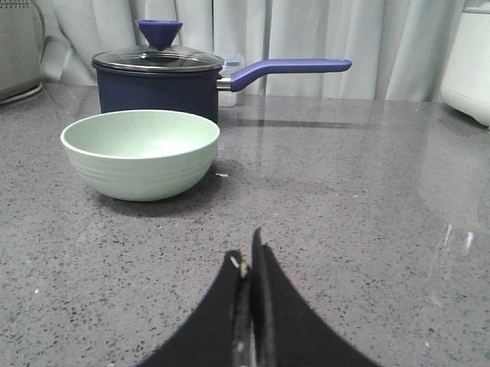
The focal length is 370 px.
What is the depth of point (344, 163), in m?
0.42
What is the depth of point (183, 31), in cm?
71.9
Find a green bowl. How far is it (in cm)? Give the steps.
Position in the image: (140, 167)
Endpoints: (67, 155), (215, 155)
Size in the image = 215 − 67 = 148 px
True size ≈ 11.5 cm
Depth = focal length × true size / size in the image = 370 × 11.5 / 148 = 28.8 cm
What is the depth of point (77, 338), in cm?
19.3
